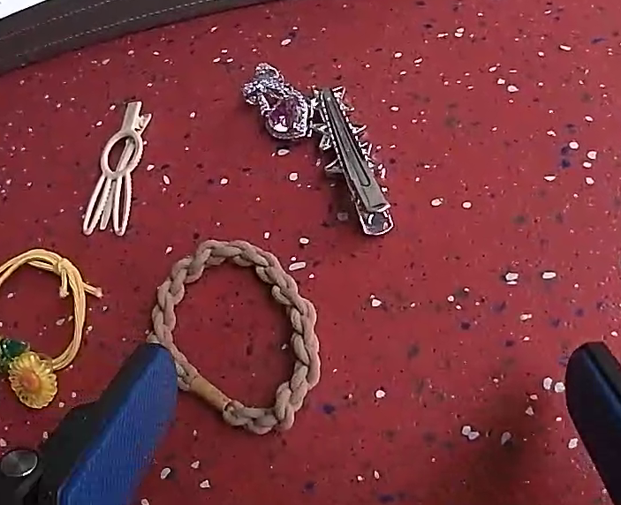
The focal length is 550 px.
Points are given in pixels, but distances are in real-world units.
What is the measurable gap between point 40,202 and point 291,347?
13.5 cm

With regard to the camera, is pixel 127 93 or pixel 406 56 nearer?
pixel 406 56

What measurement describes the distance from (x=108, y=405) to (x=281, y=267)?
0.08 meters

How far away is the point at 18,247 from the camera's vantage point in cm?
20.5

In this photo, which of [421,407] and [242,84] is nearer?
[421,407]

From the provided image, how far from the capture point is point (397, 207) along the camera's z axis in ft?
0.54

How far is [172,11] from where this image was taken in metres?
0.23

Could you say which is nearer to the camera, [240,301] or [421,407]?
[421,407]

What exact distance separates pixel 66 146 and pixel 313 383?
16.0cm

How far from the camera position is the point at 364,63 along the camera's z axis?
0.639 feet

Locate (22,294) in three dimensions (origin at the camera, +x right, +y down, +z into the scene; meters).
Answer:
(-0.114, 0.018, 0.193)

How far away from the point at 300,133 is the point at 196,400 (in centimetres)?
9.2

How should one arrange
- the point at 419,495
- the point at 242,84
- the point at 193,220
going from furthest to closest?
the point at 242,84 > the point at 193,220 > the point at 419,495

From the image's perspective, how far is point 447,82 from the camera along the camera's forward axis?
180 millimetres

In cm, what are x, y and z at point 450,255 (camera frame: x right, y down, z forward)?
(3.9, 0.1, 15.1)

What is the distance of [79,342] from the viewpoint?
0.563ft

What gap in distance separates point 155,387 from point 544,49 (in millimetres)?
168

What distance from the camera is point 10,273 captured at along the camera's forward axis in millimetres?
187

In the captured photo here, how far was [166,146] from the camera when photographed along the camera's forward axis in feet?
0.67

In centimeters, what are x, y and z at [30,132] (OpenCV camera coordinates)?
(-14.1, -5.6, 24.1)

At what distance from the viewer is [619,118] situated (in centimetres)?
15.3

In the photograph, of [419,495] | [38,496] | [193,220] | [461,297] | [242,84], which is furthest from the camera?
[242,84]

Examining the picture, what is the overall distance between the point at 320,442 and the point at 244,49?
0.16 metres
